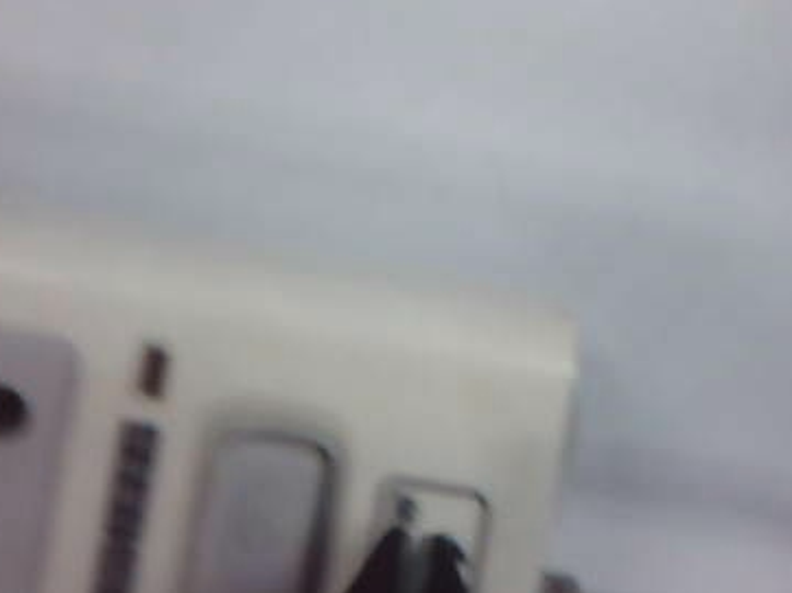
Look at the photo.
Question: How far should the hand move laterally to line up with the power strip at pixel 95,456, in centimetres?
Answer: Roughly 4 cm left for the power strip at pixel 95,456.

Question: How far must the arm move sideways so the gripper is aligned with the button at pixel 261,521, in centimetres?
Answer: Around 2 cm left.

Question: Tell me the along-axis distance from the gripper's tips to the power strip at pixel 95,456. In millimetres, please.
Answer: Around 15 mm forward.

